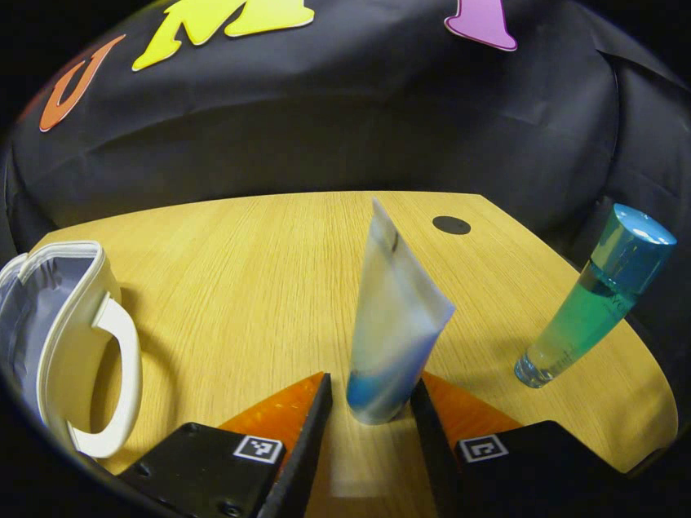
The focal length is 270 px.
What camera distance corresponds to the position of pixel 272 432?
0.077 m

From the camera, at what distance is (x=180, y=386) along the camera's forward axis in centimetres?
13.2

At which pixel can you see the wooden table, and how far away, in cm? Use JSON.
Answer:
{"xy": [248, 281], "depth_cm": 23.3}

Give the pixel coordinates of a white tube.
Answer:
[396,305]

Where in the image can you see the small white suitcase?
[60,338]

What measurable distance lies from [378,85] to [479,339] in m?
0.406

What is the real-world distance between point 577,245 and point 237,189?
739 mm

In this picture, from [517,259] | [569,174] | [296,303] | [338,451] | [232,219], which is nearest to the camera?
[338,451]

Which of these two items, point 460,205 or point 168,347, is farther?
point 460,205

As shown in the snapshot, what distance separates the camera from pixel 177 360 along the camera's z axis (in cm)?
15.1

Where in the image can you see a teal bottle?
[599, 297]

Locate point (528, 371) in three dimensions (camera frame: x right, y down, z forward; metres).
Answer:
(0.119, 0.084, 0.126)

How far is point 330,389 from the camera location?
13.3 cm

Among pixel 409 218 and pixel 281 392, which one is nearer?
pixel 281 392

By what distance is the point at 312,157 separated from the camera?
0.387m

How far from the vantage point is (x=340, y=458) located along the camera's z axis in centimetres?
10.1

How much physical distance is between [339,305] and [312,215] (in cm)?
18.4

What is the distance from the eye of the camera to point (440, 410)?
0.089 metres

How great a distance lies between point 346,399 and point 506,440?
0.101m

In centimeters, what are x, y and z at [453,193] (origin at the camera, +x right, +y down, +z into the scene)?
(19.8, -14.1, 44.5)

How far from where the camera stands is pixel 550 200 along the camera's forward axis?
1.496ft
